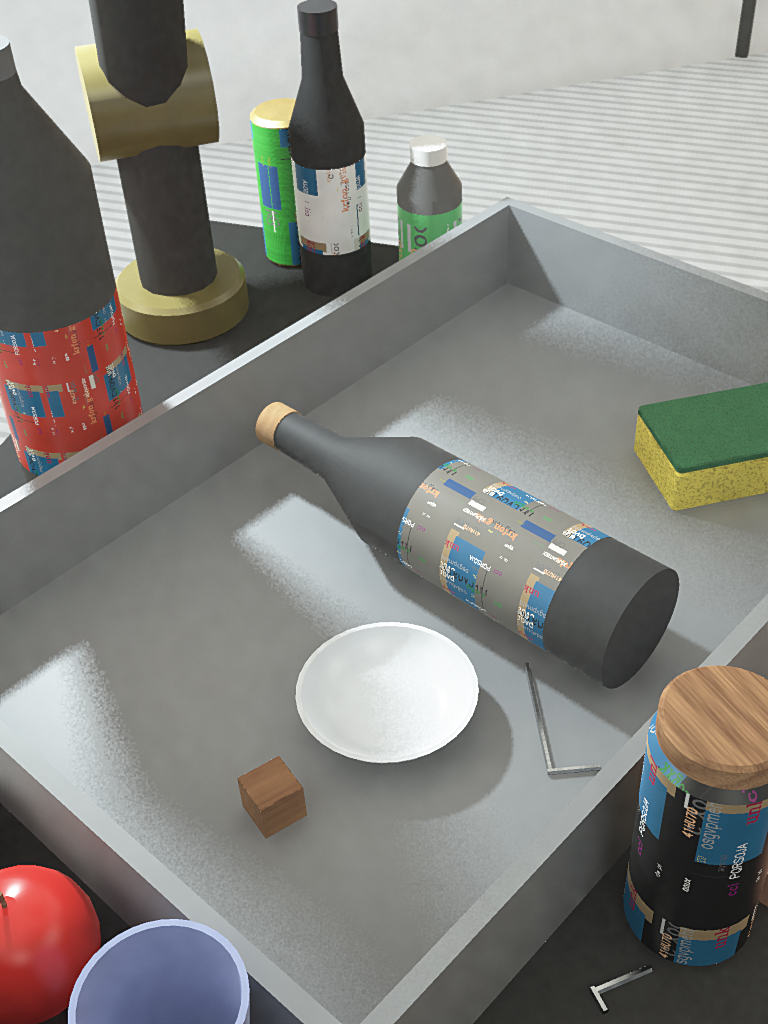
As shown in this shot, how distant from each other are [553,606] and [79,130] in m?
2.696

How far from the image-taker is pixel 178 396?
2.729 ft

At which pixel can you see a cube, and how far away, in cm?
(272,796), 64.4 cm

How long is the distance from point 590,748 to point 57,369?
0.389 meters

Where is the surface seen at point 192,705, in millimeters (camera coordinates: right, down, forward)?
(-111, 112, 725)

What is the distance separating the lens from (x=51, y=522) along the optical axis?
2.577ft

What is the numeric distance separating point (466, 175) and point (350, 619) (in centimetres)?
239.9

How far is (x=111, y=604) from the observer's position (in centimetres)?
79.0

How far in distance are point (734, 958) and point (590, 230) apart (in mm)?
573

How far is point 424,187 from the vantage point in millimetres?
999

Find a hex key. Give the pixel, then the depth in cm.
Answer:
(543, 735), 69.4 cm

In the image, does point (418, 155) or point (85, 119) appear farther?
point (85, 119)

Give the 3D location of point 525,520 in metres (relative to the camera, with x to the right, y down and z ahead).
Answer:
(0.081, 0.005, 0.719)

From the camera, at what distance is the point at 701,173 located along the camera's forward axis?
9.686 feet

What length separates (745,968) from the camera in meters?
0.592

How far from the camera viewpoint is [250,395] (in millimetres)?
875

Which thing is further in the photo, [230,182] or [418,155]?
[230,182]

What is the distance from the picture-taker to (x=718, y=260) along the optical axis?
2653mm

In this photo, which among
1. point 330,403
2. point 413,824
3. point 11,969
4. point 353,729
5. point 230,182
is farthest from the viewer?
point 230,182
